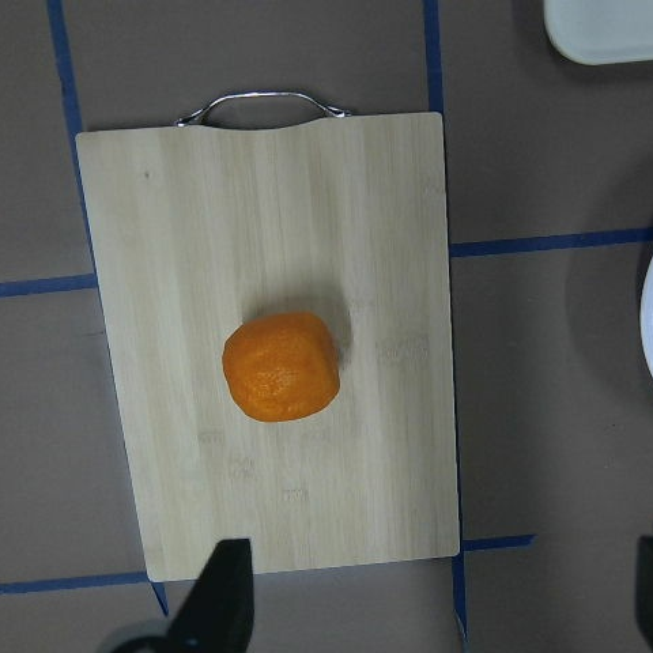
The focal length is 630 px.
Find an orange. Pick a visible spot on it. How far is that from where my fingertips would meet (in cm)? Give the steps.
Where the fingertips would meet: at (438, 555), depth ≈ 16.0 cm
Orange: at (279, 357), depth ≈ 38.8 cm
Ahead = object depth - fingertip depth = 38.8 - 16.0 = 22.8 cm
Right of the fingertips ≈ -8.0 cm
Down from the fingertips ≈ -4.0 cm
Straight-line distance = √(ahead² + right² + down²) = √(22.8² + (-8.0)² + (-4.0)²) = 24.5 cm
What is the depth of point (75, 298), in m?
0.445
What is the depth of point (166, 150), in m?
0.421
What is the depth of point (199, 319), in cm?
44.6
